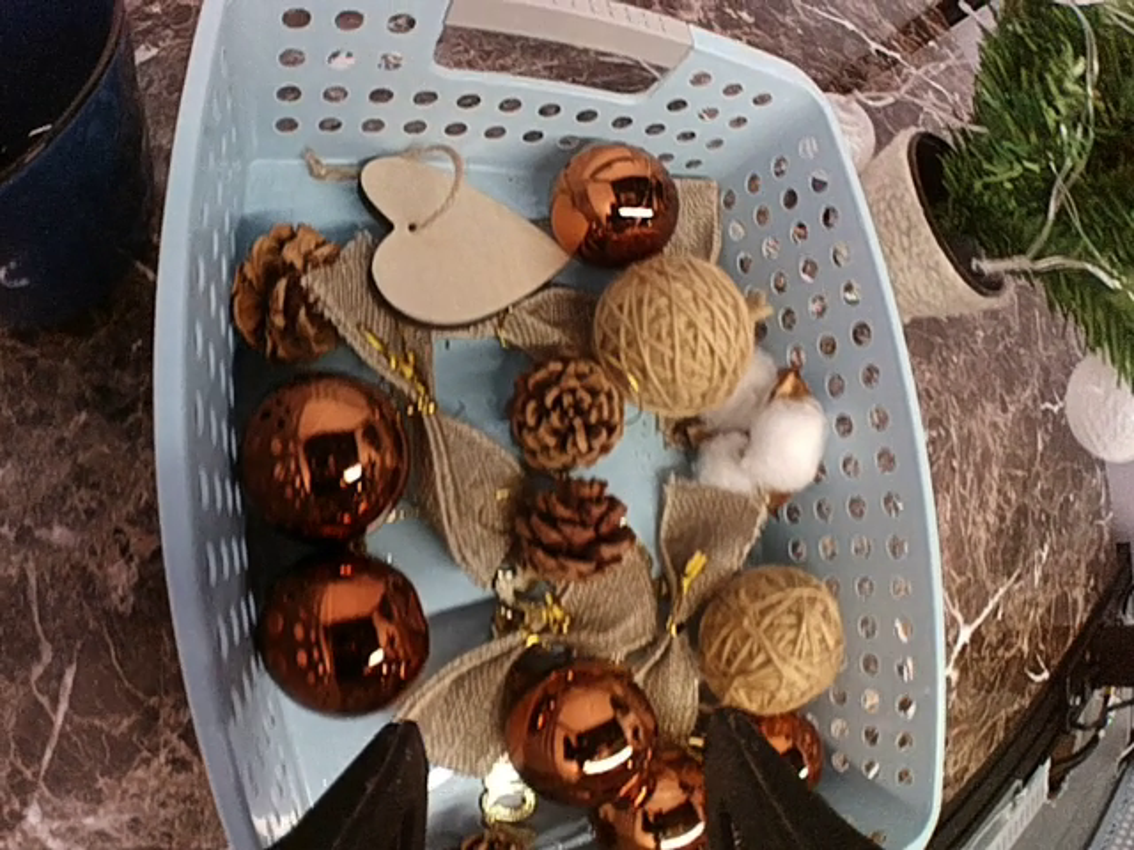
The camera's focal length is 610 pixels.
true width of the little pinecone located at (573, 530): 3.4 cm.
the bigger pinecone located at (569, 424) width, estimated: 3.4 cm.
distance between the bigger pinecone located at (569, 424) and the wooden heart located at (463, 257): 6.3 cm.
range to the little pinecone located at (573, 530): 17.2 cm.
